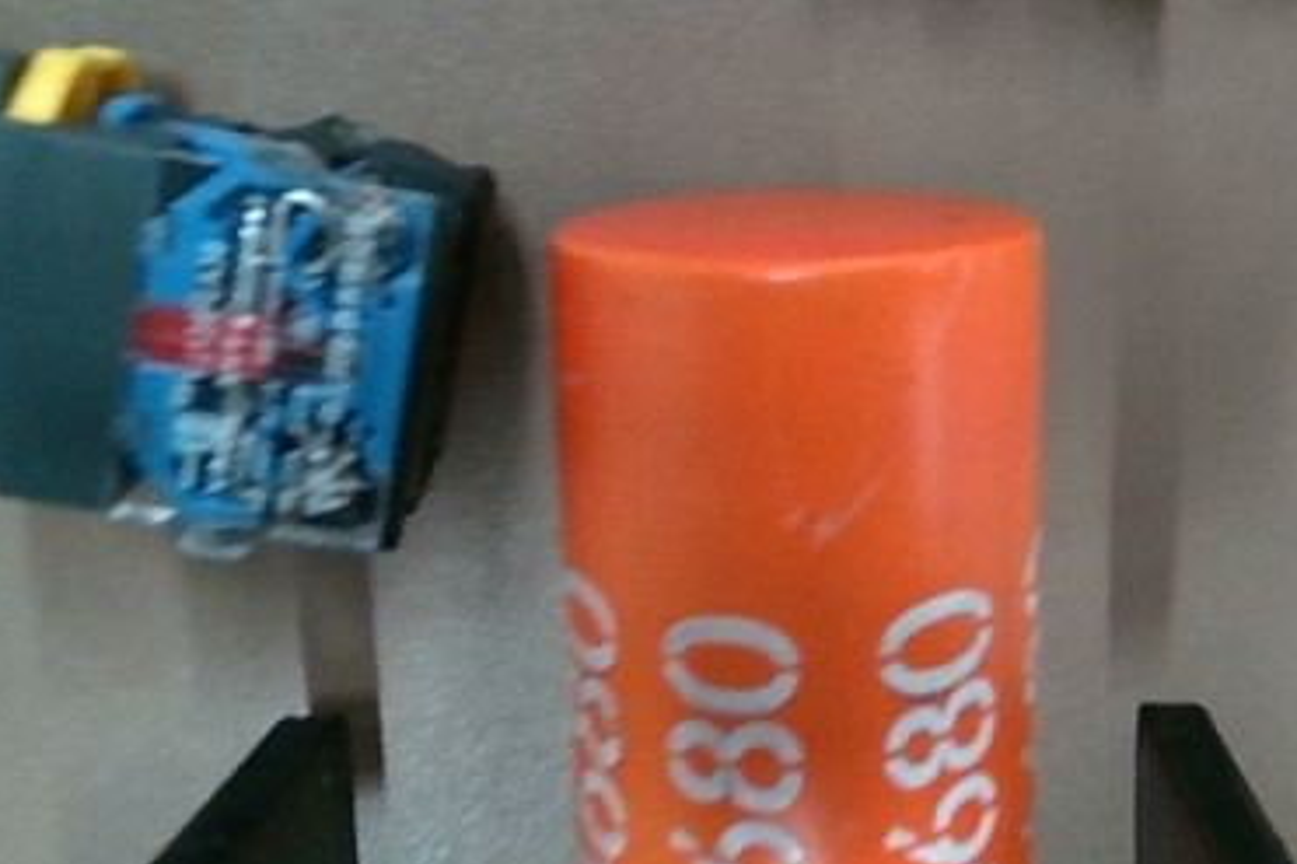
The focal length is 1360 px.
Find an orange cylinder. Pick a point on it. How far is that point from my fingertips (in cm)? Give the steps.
Where the fingertips would meet: pixel (751, 744), depth ≈ 16.4 cm
Orange cylinder: pixel (798, 372), depth ≈ 10.8 cm
Forward = object depth - fingertip depth = 10.8 - 16.4 = -5.6 cm
Right of the fingertips ≈ 0.7 cm
Down from the fingertips ≈ -5.1 cm
Total distance = √(forward² + right² + down²) = √((-5.6)² + 0.7² + (-5.1)²) = 7.6 cm
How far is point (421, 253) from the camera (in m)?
0.120
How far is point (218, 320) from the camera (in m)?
0.117
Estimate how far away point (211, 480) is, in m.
0.119
